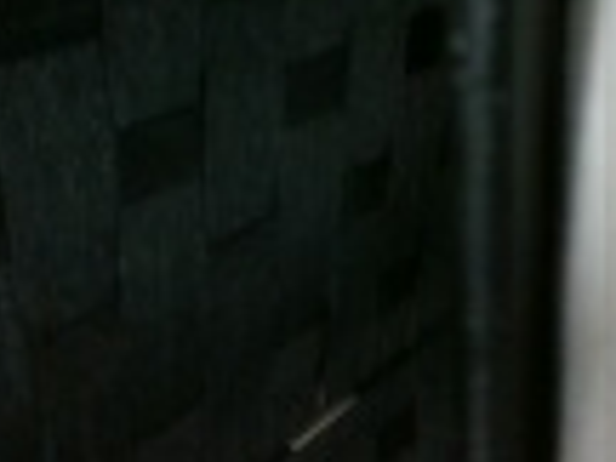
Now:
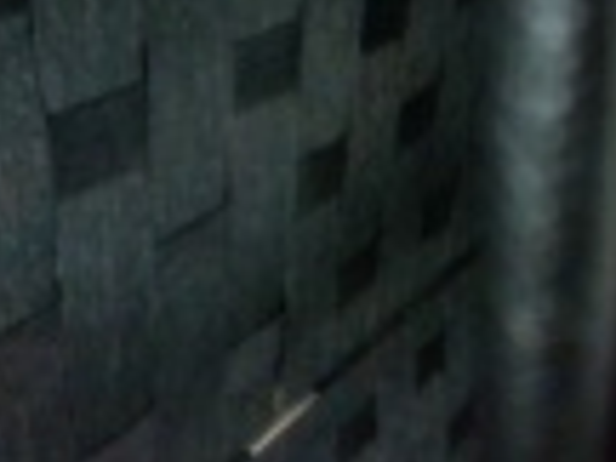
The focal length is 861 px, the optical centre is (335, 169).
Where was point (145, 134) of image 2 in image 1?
[201, 147]
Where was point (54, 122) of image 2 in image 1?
[121, 136]
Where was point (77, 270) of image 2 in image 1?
[137, 269]
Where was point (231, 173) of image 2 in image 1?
[279, 185]
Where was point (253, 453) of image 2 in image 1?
[294, 449]
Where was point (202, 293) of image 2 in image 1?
[250, 295]
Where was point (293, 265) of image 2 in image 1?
[336, 272]
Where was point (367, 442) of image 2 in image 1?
[406, 445]
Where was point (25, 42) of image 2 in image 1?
[99, 66]
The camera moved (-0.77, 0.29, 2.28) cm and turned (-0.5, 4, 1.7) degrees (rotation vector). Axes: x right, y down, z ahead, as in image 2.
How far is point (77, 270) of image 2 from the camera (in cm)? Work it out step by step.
In image 1: (137, 269)
Lens distortion: small
With the camera's turn undone = (137, 269) rotated by (0.5, -4, -1.7) degrees = (76, 270)
Parallax in x = 76 − 77 = -1 px, too small to triangulate
Depth by eye ≈ 26.8 cm
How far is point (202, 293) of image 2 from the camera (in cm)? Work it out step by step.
In image 1: (250, 295)
Lens distortion: small
With the camera's turn undone = (250, 295) rotated by (0.5, -4, -1.7) degrees = (193, 292)
Parallax in x = 193 − 202 = -9 px, too small to triangulate
Depth by eye ≈ 32.4 cm
